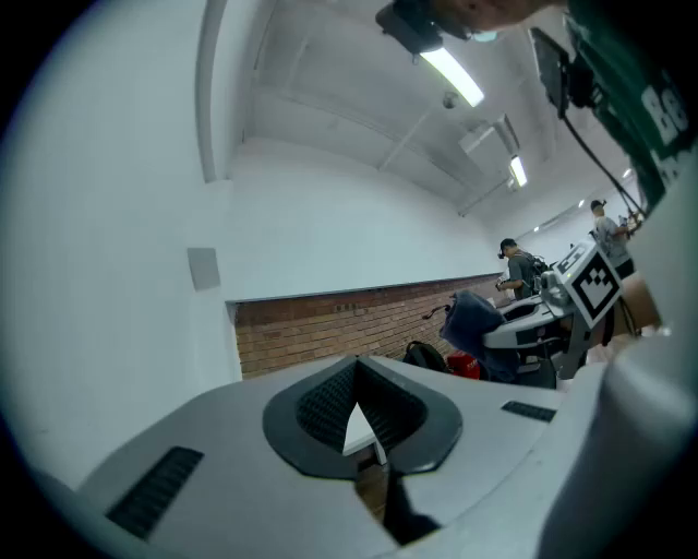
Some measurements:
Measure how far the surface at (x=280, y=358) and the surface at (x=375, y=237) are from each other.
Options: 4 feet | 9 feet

4 feet

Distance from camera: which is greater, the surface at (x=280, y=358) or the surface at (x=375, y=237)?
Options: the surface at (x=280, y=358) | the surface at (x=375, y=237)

the surface at (x=375, y=237)

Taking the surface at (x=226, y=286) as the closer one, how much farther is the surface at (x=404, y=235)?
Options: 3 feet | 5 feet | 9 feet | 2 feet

3 feet

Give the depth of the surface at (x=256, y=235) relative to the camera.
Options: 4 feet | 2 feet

4 feet

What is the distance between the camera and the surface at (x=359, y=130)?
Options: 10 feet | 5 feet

5 feet

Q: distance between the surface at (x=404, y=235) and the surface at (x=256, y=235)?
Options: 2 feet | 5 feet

5 feet

